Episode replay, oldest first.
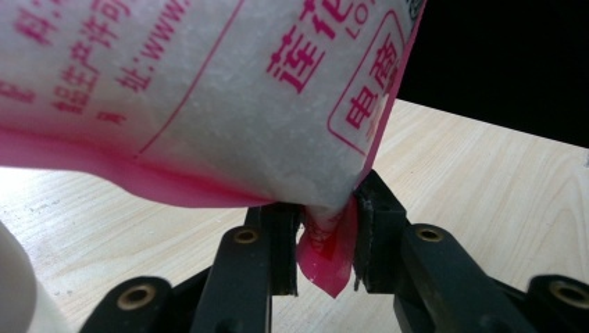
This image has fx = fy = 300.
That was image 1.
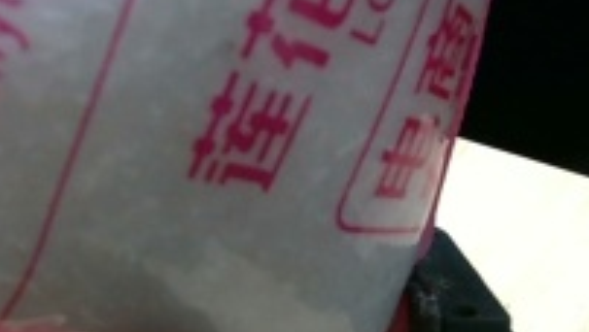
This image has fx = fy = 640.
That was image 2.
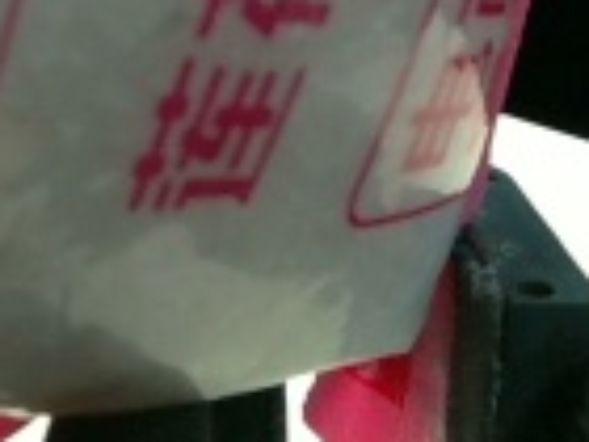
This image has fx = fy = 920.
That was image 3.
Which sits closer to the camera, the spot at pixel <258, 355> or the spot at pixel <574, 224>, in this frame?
the spot at pixel <258, 355>
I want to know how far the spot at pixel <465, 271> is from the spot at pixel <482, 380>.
around 9 millimeters
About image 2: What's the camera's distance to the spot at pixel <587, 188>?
around 327 millimeters
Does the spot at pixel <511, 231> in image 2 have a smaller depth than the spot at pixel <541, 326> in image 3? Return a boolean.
false
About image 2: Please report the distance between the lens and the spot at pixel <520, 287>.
around 240 millimeters
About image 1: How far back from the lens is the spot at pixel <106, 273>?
around 157 millimeters
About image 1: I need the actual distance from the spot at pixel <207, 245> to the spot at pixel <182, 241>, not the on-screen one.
around 15 millimeters
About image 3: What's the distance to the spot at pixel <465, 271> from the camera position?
around 81 millimeters
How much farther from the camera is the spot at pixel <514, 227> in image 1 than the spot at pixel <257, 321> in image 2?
121 millimeters
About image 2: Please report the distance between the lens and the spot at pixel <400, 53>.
around 58 millimeters
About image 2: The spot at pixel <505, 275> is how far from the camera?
around 248 millimeters
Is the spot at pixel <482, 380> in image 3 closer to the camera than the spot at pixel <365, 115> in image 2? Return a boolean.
false
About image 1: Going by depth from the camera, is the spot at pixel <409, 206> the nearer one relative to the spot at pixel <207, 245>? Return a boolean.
false
